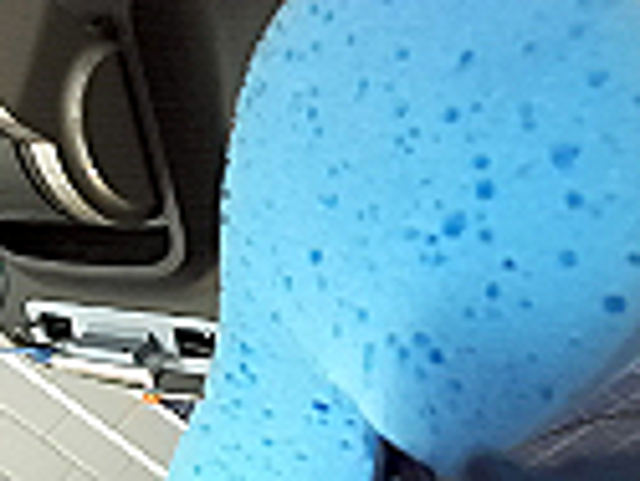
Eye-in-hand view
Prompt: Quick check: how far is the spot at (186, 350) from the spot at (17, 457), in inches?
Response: Approximately 24.8 in

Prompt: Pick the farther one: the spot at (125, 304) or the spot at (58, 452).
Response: The spot at (58, 452)

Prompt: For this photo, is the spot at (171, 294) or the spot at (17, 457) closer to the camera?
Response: The spot at (171, 294)

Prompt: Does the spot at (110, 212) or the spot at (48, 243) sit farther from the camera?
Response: The spot at (48, 243)

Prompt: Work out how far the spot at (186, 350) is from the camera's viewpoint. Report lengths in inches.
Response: Approximately 15.9 in

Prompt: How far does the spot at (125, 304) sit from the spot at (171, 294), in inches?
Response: Approximately 2.2 in

